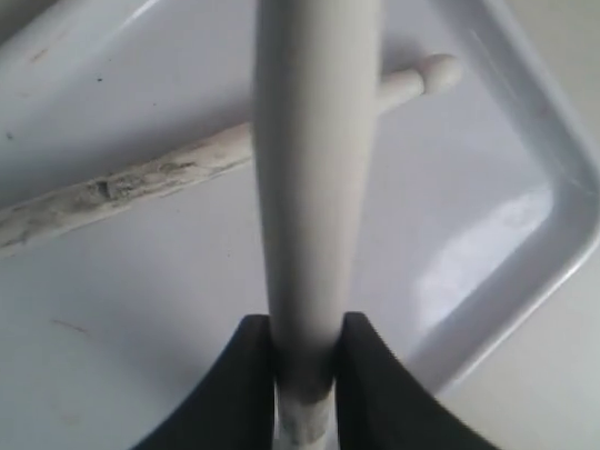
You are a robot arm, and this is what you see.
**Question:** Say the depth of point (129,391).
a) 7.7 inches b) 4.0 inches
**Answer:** a

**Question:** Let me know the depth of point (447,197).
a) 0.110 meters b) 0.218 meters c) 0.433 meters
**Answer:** b

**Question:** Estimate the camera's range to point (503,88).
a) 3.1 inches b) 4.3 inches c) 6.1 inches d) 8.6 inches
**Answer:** d

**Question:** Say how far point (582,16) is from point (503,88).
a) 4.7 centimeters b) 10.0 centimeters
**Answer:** a

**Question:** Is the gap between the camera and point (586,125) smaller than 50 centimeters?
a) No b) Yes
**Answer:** b

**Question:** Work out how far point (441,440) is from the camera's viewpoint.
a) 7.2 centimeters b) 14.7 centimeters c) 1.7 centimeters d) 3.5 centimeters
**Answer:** a

